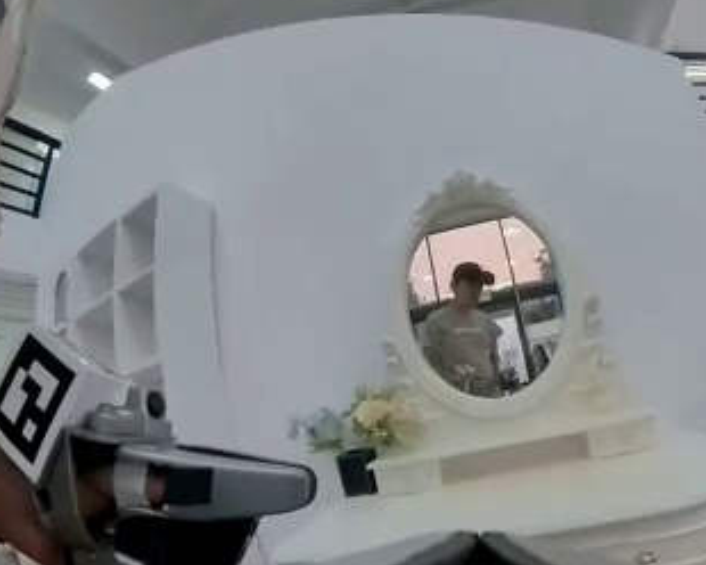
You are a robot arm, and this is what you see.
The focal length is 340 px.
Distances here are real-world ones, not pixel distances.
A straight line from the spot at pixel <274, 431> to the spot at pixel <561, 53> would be 174.9cm long.
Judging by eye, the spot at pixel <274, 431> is 118.7cm from the camera.
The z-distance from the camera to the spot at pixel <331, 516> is 76.9cm.
